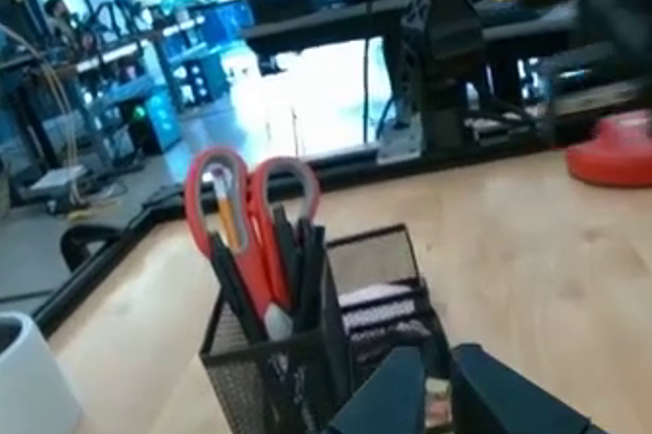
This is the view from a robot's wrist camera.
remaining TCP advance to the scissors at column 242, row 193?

20.8cm

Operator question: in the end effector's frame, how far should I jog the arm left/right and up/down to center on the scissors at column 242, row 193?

7.5cm to the left, 2.1cm down

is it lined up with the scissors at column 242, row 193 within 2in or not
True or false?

False

